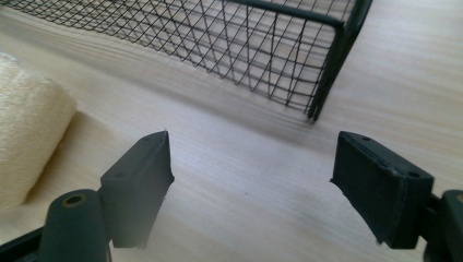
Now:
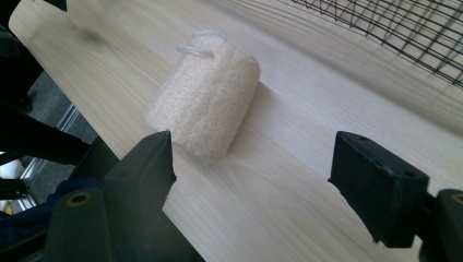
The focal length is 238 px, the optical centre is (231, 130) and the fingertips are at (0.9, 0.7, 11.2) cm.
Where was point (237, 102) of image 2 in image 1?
[23, 127]
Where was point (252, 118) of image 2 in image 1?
[71, 152]
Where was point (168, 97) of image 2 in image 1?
out of view
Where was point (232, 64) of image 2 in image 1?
[13, 85]
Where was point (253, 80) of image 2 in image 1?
[58, 105]
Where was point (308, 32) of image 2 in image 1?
[131, 61]
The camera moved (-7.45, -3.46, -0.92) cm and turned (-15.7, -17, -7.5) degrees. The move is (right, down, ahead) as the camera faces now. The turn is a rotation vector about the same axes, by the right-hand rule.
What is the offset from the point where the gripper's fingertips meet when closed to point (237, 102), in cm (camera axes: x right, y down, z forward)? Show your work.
In image 1: (23, 127)
Lens distortion: small
With the camera's turn undone = (23, 127) rotated by (15.7, 17, 7.5) degrees = (123, 46)
Disparity in x = 123 - 237 = -114 px
Pixels from centre = 123 - 231 = -108 px
Depth = (focal length * move right - pixels from centre * move ahead) / disparity = (238 * (-7.45) - (-108) * (-0.92)) / (-114) = (-1773.1 - 99.36) / (-114) = -1872.46 / (-114) = 16.4 cm
Right of the camera = (x - centre x) * depth / focal length = (237 - 231) * 16.4 / 238 = 0.4 cm
Down from the camera = (y - centre y) * depth / focal length = (102 - 130) * 16.4 / 238 = -1.9 cm
Offset = (right, down, depth) - fingertips = (0.4, -1.9, 16.4) - (0.9, 0.7, 11.2) = (-0.5, -2.6, 5.2) cm
Would closing now pinch that exact spot? no
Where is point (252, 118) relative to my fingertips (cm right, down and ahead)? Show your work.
In image 1: (71, 152)
Lens distortion: small
With the camera's turn undone = (71, 152) rotated by (15.7, 17, 7.5) degrees = (159, 73)
Disparity in x = 159 - 252 = -93 px
Pixels from centre = 159 - 231 = -72 px
Depth = (focal length * move right - pixels from centre * move ahead) / disparity = (238 * (-7.45) - (-72) * (-0.92)) / (-93) = (-1773.1 - 66.24) / (-93) = -1839.34 / (-93) = 19.8 cm
Right of the camera = (x - centre x) * depth / focal length = (252 - 231) * 19.8 / 238 = 1.7 cm
Down from the camera = (y - centre y) * depth / focal length = (118 - 130) * 19.8 / 238 = -1.0 cm
Offset = (right, down, depth) - fingertips = (1.7, -1.0, 19.8) - (0.9, 0.7, 11.2) = (0.8, -1.7, 8.6) cm
Would closing now pinch that exact spot? no
